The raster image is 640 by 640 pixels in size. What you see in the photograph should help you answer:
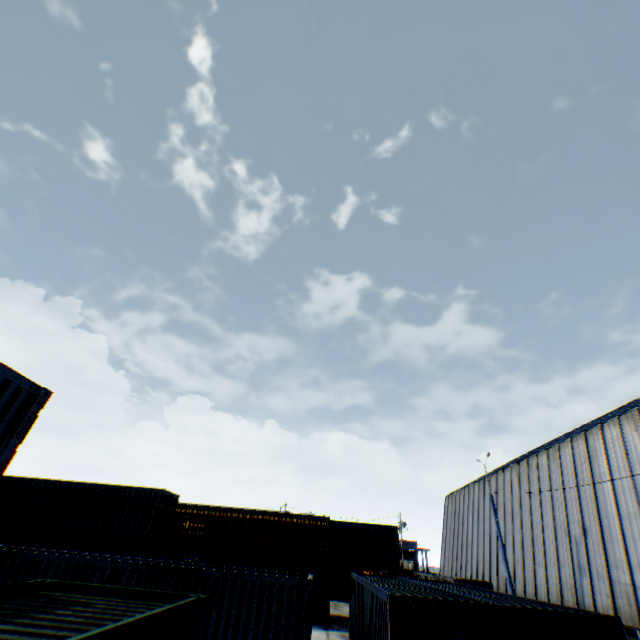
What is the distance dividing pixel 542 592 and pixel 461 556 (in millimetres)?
15361

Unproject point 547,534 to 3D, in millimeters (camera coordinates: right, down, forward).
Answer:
(15741, 14841, 22141)

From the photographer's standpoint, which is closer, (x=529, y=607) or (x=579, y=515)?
(x=529, y=607)

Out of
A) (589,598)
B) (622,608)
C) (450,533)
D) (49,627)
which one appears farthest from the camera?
(450,533)

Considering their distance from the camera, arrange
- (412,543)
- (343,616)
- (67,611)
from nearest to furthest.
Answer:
(67,611), (343,616), (412,543)

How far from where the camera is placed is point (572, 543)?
64.7ft

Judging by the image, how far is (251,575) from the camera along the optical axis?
10.0 meters

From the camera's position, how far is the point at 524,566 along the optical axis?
23.8 metres

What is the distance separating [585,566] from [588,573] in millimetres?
482

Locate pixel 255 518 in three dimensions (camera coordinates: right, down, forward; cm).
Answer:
(-489, 1504, 2425)

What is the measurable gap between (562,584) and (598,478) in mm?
7101

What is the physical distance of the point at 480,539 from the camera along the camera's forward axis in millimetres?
31453

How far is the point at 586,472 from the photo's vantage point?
789 inches

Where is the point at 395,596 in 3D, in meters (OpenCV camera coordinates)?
(1.77, 6.49, 7.51)

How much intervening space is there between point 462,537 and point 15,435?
42750mm

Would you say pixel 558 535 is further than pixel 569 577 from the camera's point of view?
Yes

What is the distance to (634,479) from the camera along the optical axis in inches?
656

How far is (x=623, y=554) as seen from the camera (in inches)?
634

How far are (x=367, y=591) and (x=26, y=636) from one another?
11.6 meters

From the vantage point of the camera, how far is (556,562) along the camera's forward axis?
20.5 meters

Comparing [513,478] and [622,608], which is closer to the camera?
[622,608]

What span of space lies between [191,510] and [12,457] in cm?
2248

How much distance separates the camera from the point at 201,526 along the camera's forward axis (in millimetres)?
23969
